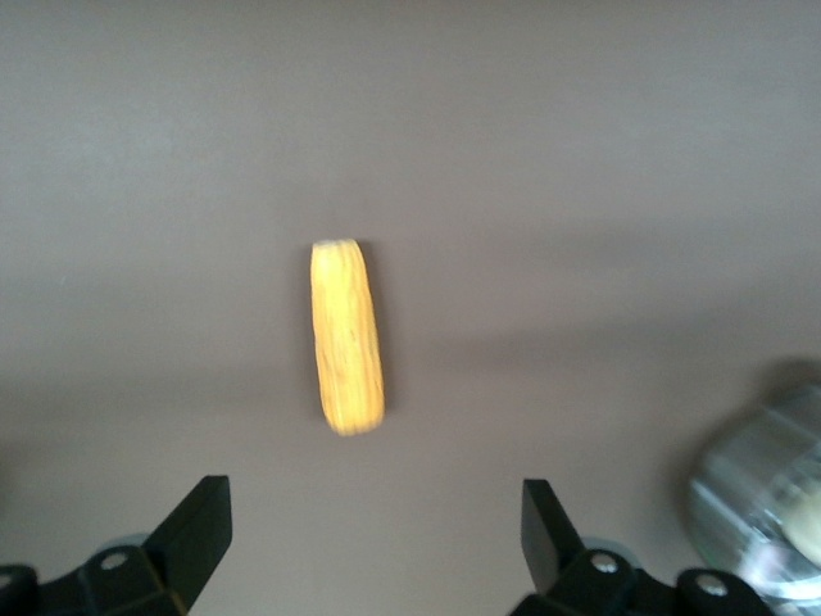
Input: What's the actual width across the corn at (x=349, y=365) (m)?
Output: Just about 0.046 meters.
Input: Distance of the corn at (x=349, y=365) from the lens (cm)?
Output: The corn at (x=349, y=365) sits about 38.4 centimeters away.
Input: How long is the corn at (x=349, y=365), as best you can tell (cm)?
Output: I'd guess 15.8 centimeters.
